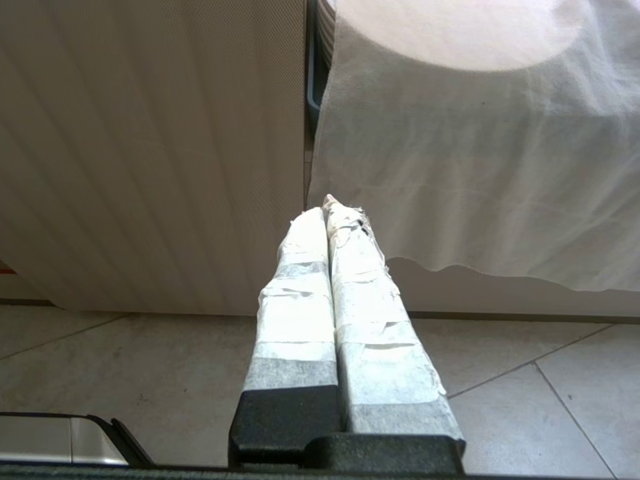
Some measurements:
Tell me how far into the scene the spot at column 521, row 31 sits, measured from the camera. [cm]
I'd say 38.1 cm.
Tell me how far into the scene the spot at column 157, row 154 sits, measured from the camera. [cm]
I'd say 37.4 cm.
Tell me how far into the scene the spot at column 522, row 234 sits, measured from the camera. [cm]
I'd say 50.5 cm.
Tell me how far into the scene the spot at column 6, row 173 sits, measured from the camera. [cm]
I'd say 39.9 cm.
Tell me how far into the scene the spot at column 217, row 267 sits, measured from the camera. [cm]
I'd say 56.4 cm.
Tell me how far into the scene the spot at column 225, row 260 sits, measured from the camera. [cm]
I'd say 54.5 cm.
